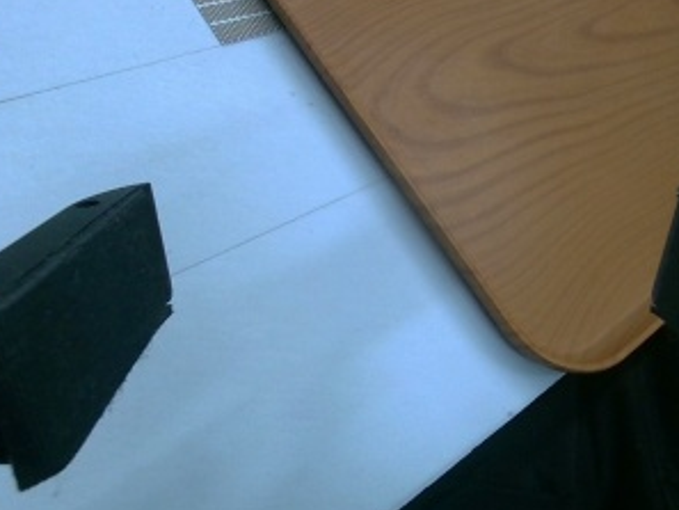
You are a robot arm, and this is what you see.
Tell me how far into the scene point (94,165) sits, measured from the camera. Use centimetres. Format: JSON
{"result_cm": 18.6}
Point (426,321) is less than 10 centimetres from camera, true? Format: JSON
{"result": false}
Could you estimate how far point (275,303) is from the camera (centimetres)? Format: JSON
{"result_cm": 17.7}
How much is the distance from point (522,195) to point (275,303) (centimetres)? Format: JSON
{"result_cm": 12.0}
